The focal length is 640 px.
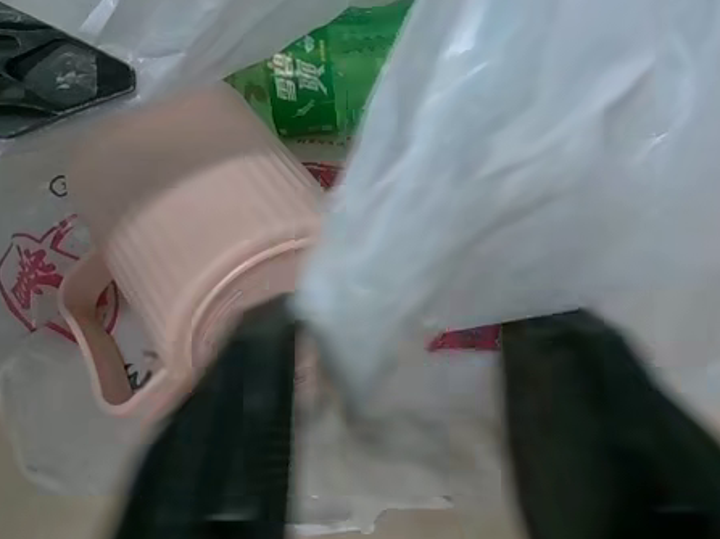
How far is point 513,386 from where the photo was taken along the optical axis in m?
0.082

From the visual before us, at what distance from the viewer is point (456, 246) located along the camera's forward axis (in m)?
0.077

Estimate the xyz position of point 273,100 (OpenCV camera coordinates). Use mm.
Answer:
(-38, -73, 272)

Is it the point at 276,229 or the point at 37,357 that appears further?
the point at 37,357

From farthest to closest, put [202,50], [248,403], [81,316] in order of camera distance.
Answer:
[81,316] → [202,50] → [248,403]

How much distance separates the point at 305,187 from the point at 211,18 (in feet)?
0.169

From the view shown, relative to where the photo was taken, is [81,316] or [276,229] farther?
[81,316]

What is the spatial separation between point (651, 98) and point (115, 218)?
0.142m

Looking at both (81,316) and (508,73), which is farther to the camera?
(81,316)

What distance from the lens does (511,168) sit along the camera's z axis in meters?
0.074

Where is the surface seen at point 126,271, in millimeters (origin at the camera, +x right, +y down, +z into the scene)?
(-64, 0, 170)

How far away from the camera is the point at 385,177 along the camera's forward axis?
7.5 cm

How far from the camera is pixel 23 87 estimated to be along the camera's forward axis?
0.394 ft

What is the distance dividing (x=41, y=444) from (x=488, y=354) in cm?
17.8

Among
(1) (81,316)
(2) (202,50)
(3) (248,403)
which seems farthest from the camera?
(1) (81,316)

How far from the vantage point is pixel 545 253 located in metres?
0.081

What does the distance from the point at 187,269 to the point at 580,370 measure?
10.7 cm

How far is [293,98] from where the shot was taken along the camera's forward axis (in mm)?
273

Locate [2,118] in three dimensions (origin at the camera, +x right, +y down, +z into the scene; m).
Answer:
(-0.069, -0.029, 0.119)

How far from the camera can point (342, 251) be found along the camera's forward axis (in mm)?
77

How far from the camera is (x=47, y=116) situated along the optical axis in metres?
0.122
